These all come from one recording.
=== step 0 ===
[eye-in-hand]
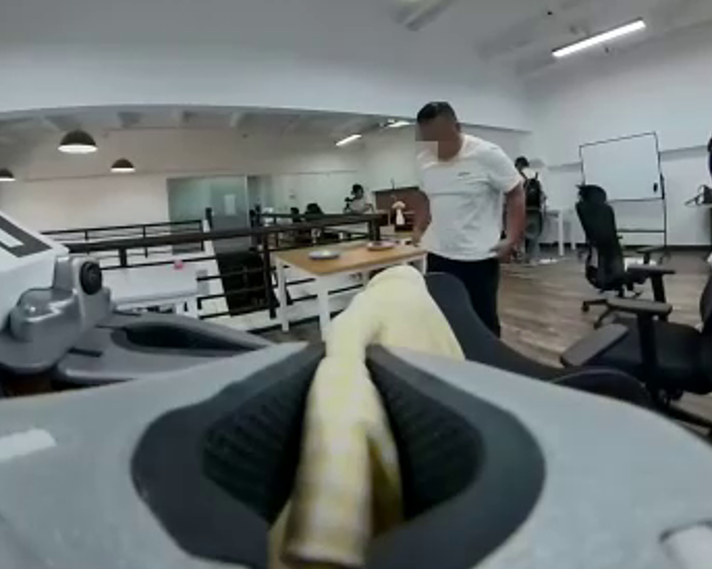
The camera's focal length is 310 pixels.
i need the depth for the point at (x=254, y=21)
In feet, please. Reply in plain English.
From where the picture was taken, the point at (x=254, y=21) is about 8.2 feet away.
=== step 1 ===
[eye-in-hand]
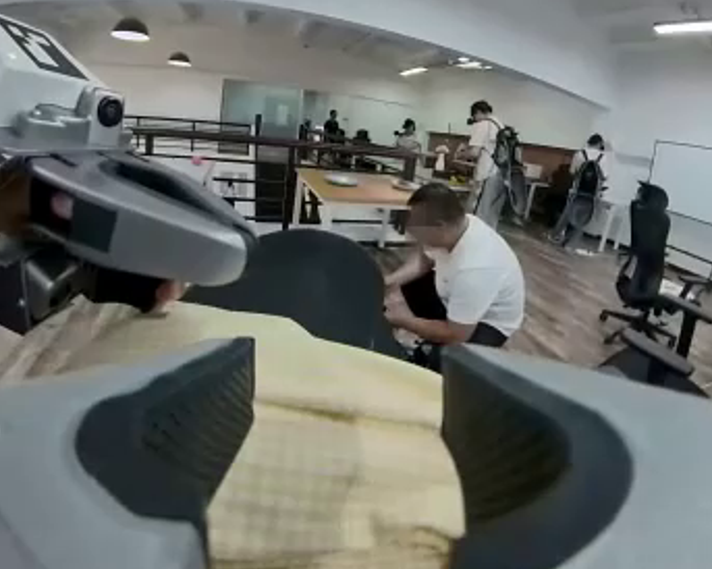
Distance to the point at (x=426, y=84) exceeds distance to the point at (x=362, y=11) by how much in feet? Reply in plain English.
The depth offset of the point at (x=426, y=84) relative to the point at (x=362, y=11) is 9.0 feet.
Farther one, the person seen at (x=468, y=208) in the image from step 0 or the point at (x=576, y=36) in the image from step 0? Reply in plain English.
Comparing how far the person seen at (x=468, y=208) in the image from step 0 and the point at (x=576, y=36) in the image from step 0 are from the camera, the farther is the point at (x=576, y=36) in the image from step 0.
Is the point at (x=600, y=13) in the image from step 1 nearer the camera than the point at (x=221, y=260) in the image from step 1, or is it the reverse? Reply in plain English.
Checking the point at (x=600, y=13) in the image from step 1 against the point at (x=221, y=260) in the image from step 1, the one with less depth is the point at (x=221, y=260) in the image from step 1.
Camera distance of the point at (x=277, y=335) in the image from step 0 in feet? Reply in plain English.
Along the camera's viewing axis, the point at (x=277, y=335) in the image from step 0 is 10.2 feet out.
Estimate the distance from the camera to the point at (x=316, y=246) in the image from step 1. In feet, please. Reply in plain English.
The distance between the lens and the point at (x=316, y=246) in the image from step 1 is 1.1 feet.
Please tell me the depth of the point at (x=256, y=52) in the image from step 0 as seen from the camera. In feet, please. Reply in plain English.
Looking through the camera, the point at (x=256, y=52) in the image from step 0 is about 8.5 feet away.
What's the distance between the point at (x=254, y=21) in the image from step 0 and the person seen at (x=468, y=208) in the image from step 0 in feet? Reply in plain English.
The straight-line distance between the point at (x=254, y=21) in the image from step 0 and the person seen at (x=468, y=208) in the image from step 0 is 10.1 feet.
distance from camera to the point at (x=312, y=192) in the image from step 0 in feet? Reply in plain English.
The depth of the point at (x=312, y=192) in the image from step 0 is 19.6 feet.
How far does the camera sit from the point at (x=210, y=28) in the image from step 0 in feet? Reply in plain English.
From where the picture was taken, the point at (x=210, y=28) in the image from step 0 is about 7.5 feet away.
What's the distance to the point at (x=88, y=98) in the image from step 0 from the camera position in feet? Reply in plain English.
The camera is separated from the point at (x=88, y=98) in the image from step 0 by 6.3 feet.
